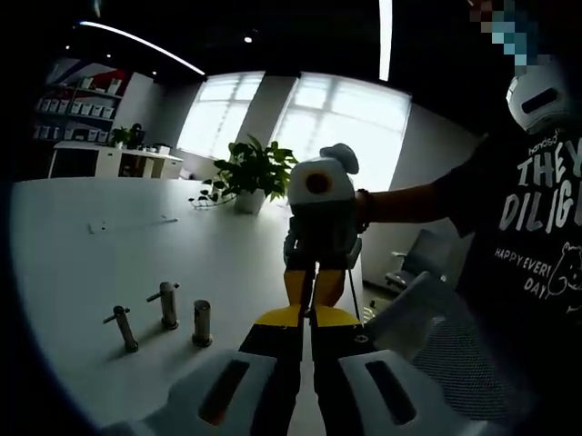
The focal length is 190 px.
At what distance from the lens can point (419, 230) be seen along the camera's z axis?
225.4 cm

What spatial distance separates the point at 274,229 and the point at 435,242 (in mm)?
2098

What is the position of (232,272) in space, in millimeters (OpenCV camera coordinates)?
(-147, 105, 374)

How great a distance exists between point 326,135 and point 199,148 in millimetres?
2508

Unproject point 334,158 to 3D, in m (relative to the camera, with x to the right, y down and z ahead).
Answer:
(0.037, -0.074, 0.216)

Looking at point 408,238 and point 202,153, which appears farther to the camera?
point 202,153

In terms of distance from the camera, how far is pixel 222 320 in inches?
9.39

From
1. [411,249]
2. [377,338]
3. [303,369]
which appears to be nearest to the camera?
[303,369]

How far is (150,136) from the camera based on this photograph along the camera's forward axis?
359.4 centimetres

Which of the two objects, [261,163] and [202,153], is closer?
[261,163]

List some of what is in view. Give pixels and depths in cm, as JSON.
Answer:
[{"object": "bare pin", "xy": [202, 322], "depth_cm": 17.2}]

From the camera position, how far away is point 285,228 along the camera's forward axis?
0.85m

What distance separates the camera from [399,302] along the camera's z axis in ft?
1.02

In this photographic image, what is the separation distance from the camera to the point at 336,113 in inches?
98.13

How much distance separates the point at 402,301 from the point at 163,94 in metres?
6.18

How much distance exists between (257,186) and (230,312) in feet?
2.06

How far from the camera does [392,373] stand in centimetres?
4.6

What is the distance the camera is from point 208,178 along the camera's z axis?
3200mm
